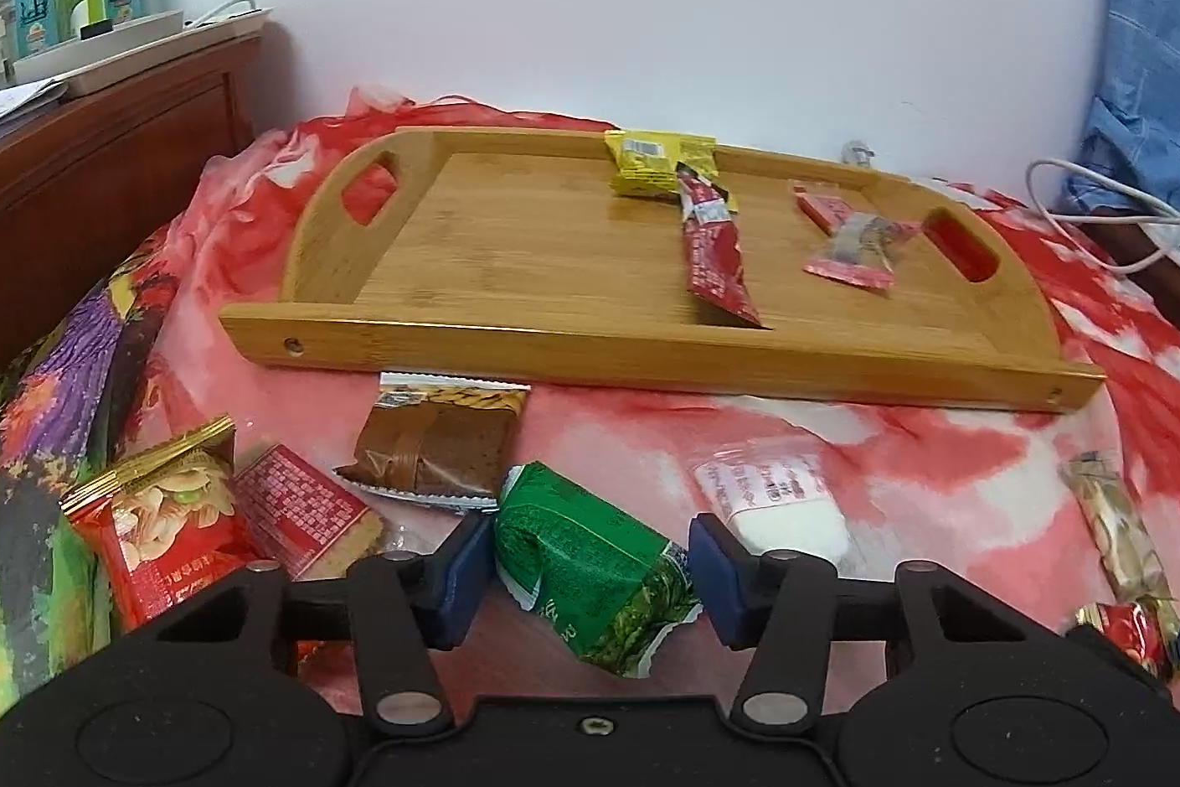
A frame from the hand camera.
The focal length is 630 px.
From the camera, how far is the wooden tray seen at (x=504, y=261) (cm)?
It's about 28.5 centimetres away.
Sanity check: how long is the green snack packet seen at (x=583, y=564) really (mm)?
Approximately 47 millimetres.
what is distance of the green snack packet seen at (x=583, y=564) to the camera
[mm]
Close to 131 millimetres.
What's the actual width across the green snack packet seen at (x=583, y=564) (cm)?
Something like 3.1 centimetres.
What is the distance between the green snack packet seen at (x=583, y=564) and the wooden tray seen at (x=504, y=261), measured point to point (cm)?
It comes to 18.4 centimetres.
